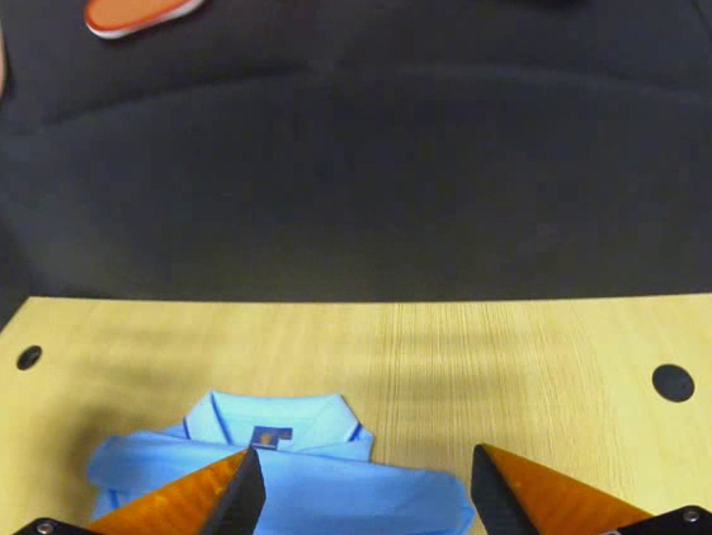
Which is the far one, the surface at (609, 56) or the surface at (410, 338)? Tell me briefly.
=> The surface at (410, 338) is farther.
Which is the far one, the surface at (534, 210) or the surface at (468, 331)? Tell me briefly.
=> The surface at (468, 331) is farther.
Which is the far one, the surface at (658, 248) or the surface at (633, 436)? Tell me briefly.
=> The surface at (658, 248) is farther.
